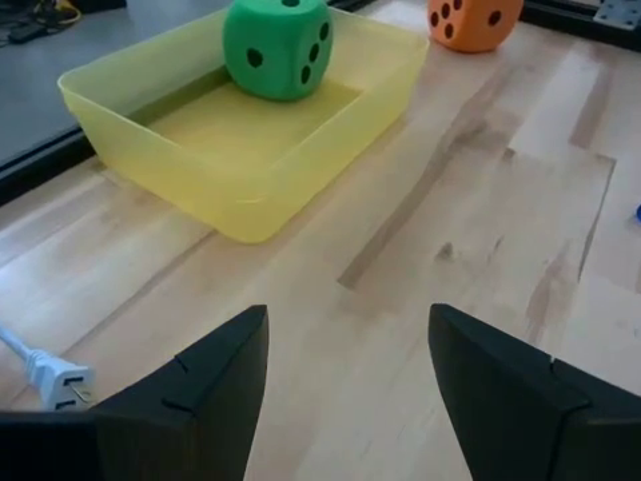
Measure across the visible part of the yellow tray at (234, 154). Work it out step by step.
True size ≈ 26.8 cm
Edges: (121, 173), (425, 52)
Size in pixels = √((425 - 121)² + (173 - 52)²) = 327 px
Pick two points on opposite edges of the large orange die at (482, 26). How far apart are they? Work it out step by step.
True size ≈ 9.6 cm
Edges: (430, 26), (513, 26)
Size in pixels = 513 - 430 = 83 px
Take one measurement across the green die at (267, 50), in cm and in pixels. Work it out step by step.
True size ≈ 10.0 cm
Edges: (223, 50), (330, 50)
Size in pixels = 330 - 223 = 107 px
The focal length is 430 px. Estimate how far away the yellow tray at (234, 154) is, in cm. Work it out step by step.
Distance = focal length · true size / size in pixels = 430 · 26.8 / 327 = 35.2 cm
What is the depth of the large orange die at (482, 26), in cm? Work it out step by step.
Distance = focal length · true size / size in pixels = 430 · 9.6 / 83 = 49.7 cm
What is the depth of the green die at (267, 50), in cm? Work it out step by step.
Distance = focal length · true size / size in pixels = 430 · 10.0 / 107 = 40.2 cm
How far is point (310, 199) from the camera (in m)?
0.326
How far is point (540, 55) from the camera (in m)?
0.526
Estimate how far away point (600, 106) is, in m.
0.448
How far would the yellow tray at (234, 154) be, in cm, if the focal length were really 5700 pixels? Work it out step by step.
Distance = focal length · true size / size in pixels = 5700 · 26.8 / 327 = 467.2 cm
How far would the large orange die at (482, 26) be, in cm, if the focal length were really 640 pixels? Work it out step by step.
Distance = focal length · true size / size in pixels = 640 · 9.6 / 83 = 74.0 cm
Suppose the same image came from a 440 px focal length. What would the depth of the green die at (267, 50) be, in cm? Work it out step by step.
Distance = focal length · true size / size in pixels = 440 · 10.0 / 107 = 41.1 cm
